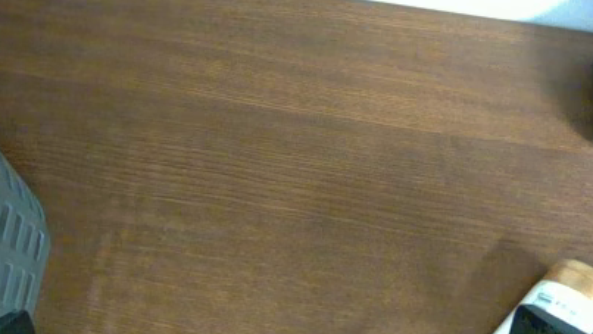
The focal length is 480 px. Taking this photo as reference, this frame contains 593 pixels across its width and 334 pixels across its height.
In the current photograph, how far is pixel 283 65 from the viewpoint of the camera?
48.5 cm

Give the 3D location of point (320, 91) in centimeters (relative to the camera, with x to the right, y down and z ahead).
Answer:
(2.3, -7.4, 47.6)

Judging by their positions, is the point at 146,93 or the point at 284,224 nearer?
the point at 284,224

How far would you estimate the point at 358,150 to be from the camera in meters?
0.46

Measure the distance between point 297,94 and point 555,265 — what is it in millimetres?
273

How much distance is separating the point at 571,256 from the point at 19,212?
45.2 centimetres

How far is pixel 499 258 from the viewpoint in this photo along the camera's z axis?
42.9 cm

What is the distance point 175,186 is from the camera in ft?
1.41

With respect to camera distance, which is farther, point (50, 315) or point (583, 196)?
point (583, 196)

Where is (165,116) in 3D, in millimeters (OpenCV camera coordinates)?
(-126, -48, 455)

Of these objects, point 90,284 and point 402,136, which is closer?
point 90,284

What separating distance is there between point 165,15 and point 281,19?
0.12 metres

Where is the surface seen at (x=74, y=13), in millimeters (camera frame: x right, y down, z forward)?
(-234, -161, 489)

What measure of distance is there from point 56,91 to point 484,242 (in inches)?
16.79

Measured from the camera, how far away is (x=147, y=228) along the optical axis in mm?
414

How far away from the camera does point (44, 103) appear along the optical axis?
45.1 centimetres

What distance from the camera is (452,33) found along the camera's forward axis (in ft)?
1.69

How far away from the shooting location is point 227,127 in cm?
45.6

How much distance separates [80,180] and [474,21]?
17.09 inches

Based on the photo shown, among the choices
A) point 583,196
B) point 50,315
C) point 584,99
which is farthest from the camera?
point 584,99

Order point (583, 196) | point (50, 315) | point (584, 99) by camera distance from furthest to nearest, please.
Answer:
point (584, 99)
point (583, 196)
point (50, 315)

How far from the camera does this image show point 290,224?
0.43 m

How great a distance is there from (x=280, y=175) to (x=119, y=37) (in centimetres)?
22.2
